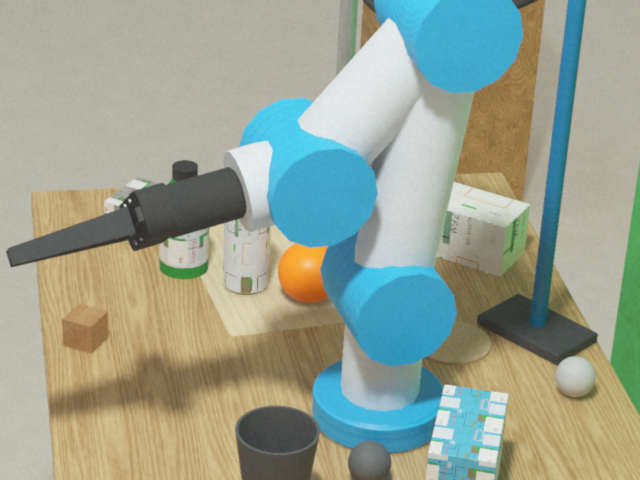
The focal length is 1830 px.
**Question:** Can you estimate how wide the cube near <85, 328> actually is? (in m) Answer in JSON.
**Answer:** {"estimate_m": 0.05}

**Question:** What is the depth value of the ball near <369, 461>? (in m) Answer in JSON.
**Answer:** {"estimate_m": 1.77}

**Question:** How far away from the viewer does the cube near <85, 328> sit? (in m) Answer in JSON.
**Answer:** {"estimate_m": 1.96}

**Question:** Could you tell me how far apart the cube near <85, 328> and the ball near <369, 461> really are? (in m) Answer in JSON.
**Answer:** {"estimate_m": 0.38}

